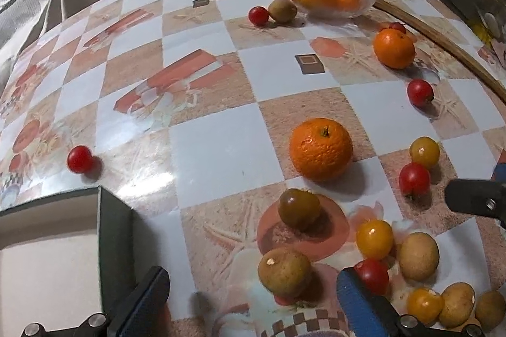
In reality, the kiwi located at column 284, row 268 is 2.5 cm wide.
Between the mandarin located at column 320, row 143 and the wooden stick located at column 421, row 26, the one that lies farther from the camera is the wooden stick.
